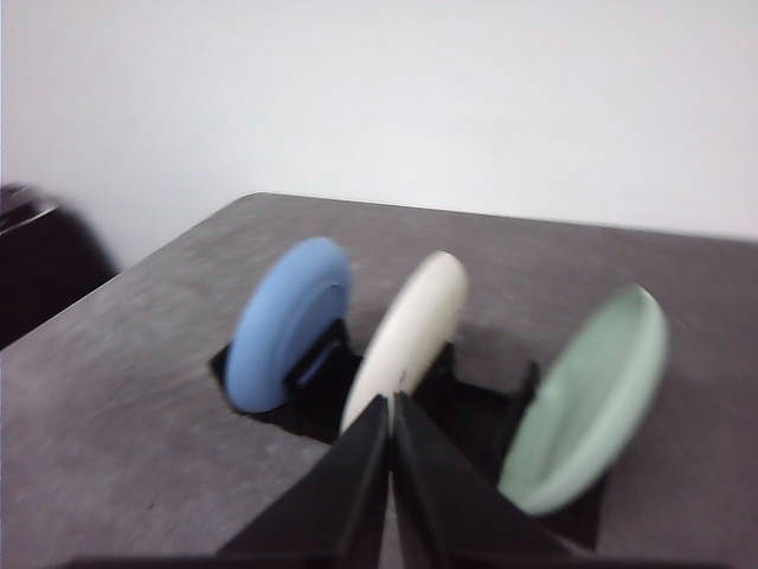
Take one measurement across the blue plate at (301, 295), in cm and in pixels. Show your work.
Real size ≈ 18.6 cm
Edge pixels: (231, 402), (338, 246)
Size in pixels = √((338 - 231)² + (402 - 246)²) = 189 px
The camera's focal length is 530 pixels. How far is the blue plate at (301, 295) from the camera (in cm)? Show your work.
Depth = focal length · real size / size in pixels = 530 · 18.6 / 189 = 52.2 cm
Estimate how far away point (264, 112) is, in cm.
101.0
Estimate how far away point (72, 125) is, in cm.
138.5
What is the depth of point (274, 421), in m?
0.586
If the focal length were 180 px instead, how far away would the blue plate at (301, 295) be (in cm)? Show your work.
Depth = focal length · real size / size in pixels = 180 · 18.6 / 189 = 17.7 cm
